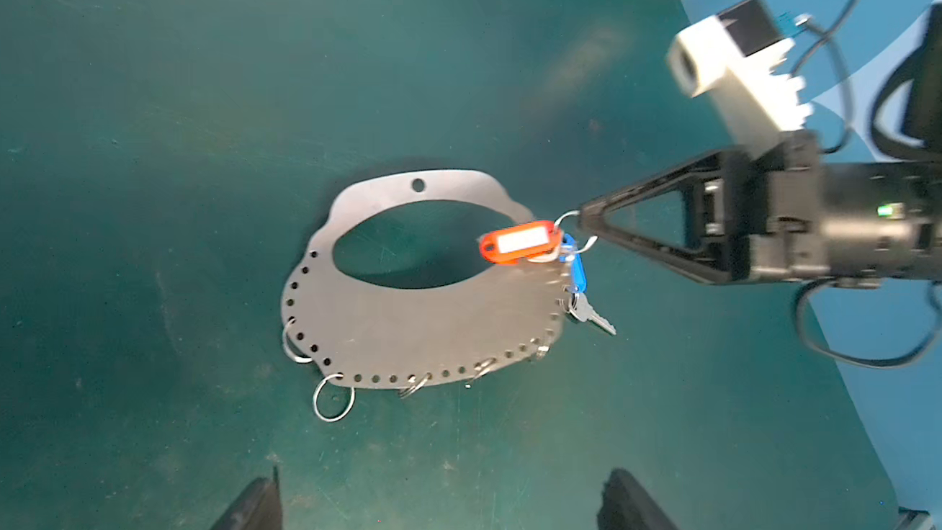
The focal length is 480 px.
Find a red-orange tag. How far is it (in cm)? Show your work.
Position in the image: (519, 242)
Endpoints: (481, 253), (561, 232)
Size in pixels = √((561 - 481)² + (253 - 232)²) = 83 px
Actual size ≈ 5.2 cm
Distance from the camera = focal length · actual size / size in pixels = 480 · 5.2 / 83 = 30.1 cm
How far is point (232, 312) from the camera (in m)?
0.247
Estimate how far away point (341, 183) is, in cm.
30.4
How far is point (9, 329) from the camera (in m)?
0.201
